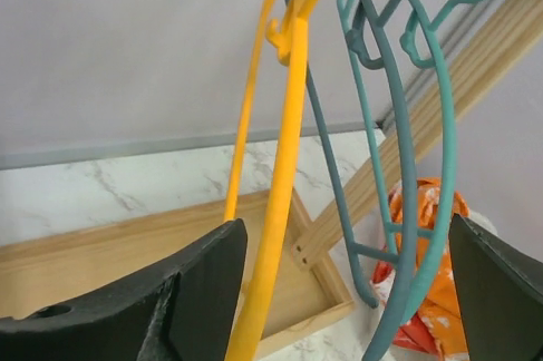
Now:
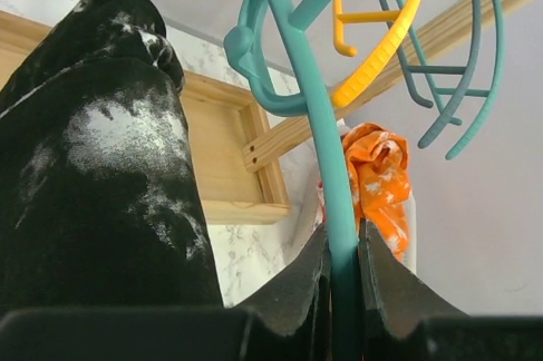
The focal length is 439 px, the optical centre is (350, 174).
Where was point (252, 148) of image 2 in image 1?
[299, 248]
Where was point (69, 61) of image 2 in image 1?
out of view
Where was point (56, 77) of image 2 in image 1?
out of view
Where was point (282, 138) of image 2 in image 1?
[322, 237]
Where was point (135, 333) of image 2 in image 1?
on the gripper
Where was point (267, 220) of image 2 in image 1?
[334, 320]
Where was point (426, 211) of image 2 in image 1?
[512, 232]
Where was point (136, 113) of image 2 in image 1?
out of view
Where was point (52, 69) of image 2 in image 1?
out of view
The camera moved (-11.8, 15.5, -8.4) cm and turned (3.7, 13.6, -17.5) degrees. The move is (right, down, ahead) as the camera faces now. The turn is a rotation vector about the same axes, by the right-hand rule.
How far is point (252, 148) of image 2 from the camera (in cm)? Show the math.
In image 1: (299, 248)
Lens distortion: small
With the camera's turn undone = (299, 248) rotated by (-3.7, -13.6, 17.5) degrees = (162, 246)
Disparity in y = 246 − 148 = 98 px
Pixels from centre = 246 − 174 = 72 px
Depth = (focal length × move down − pixels from centre × move ahead) / disparity = (439 × 15.5 − 72 × (-8.4)) / 98 = (6804.5 − (-604.8)) / 98 = 7409.3 / 98 = 75.6 cm
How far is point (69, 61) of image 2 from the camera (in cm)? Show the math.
In image 1: out of view, so can't triangulate
Depth by eye ≈ 18.9 cm
